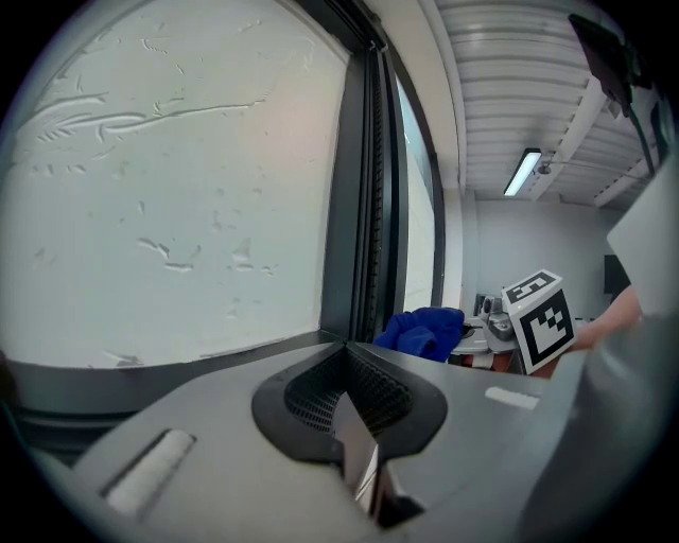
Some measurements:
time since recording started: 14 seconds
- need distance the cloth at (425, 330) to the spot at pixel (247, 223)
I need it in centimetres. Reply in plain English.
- Best guess: 21.4 centimetres.
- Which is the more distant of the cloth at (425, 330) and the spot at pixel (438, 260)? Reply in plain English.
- The spot at pixel (438, 260), by depth.
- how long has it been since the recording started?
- it's been 14 seconds since the recording started.
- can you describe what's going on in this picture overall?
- it's a wide fisheye view from a gripper pointed at a dark-framed window with a pale, frosted-looking pane covered in marks and bubbles. off to the right there's some bunched-up fabric, a white block with black square marker patterns, and part of someone's arm. behind that is a room with a ribbed white ceiling and a light that's on.
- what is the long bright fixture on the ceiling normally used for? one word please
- lighting
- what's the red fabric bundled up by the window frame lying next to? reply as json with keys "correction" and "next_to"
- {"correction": "the fabric is blue, not red", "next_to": "the dark window frame"}
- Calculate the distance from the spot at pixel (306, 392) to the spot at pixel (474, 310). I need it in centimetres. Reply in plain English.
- My estimate is 328.7 centimetres.
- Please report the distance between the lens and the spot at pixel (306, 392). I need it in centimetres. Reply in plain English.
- Depth: 6.7 centimetres.
